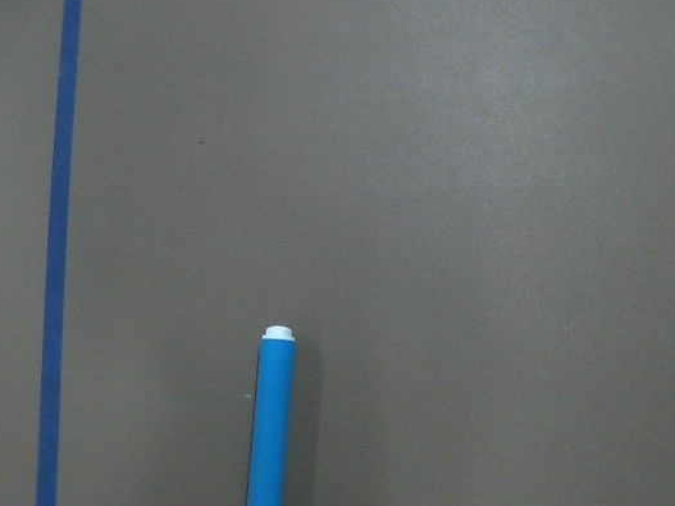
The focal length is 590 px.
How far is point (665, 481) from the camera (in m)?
0.25
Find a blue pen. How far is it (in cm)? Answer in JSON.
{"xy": [276, 370], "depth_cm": 26.8}
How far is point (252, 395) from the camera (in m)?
0.28
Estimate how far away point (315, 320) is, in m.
0.28
